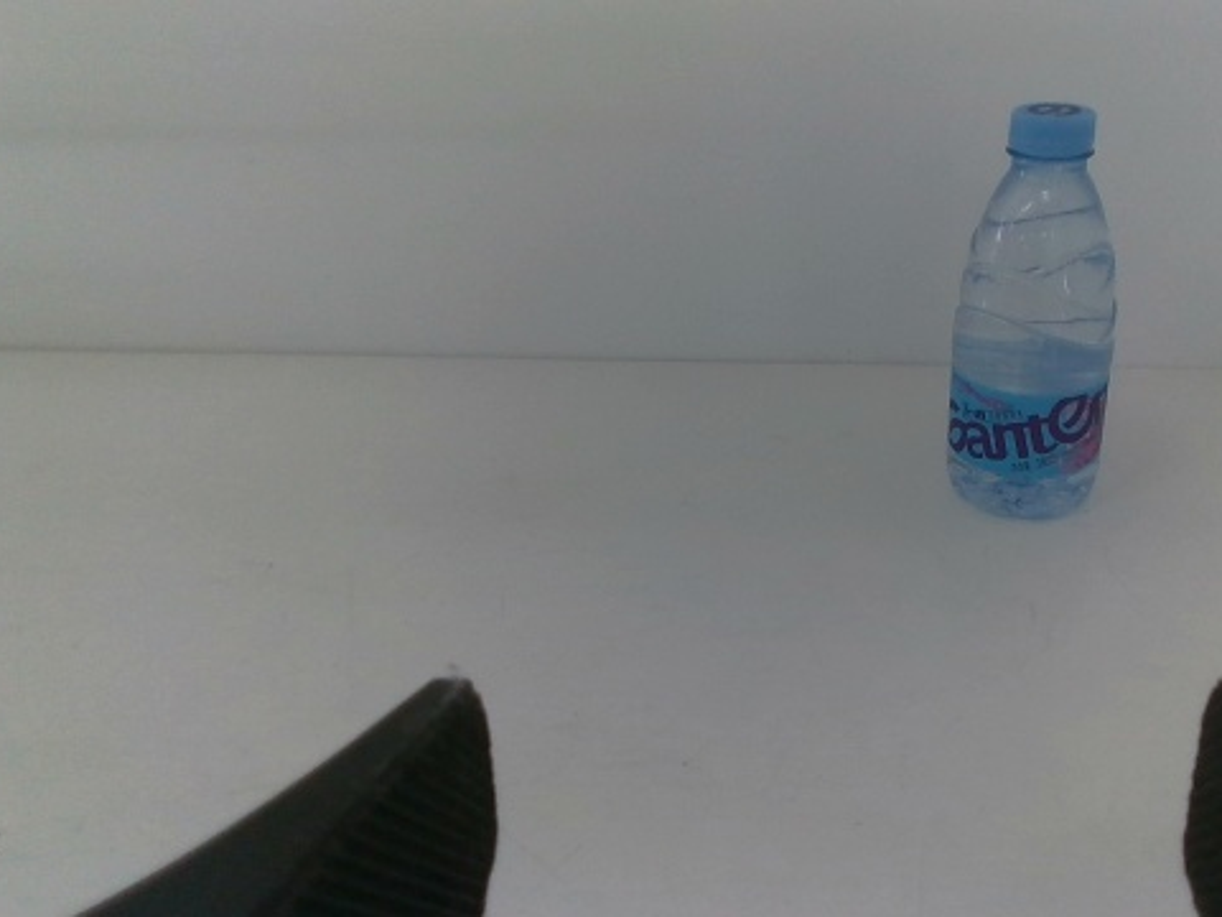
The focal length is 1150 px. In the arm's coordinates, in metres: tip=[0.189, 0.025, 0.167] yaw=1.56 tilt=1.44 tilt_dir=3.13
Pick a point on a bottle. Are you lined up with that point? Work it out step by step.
Bottle: pixel (1032, 329)
Spot straight below the gripper: below the image
Error right in the image ≈ 0.089 m
Error up in the image ≈ 0.328 m
Image right, in the arm's axes = (cos(yaw), sin(yaw)) = (cos(1.56), sin(1.56)) = (0.011, 1.000)
Image up, in the arm's axes = (-sin(yaw), cos(yaw)) = (-1.000, 0.011)
Move = error right × image right + error up × image up = 0.089 × (0.011, 1.000) + 0.328 × (-1.000, 0.011) = (-0.327, 0.093) m
Target = tip + move = (0.189, 0.025) + (-0.327, 0.093) = (-0.138, 0.118) m
Distance to move = √((-0.327)² + 0.093²) = 0.340 m
Lined up (within 0.02 m)? 0.340 ≥ 0.02, so no
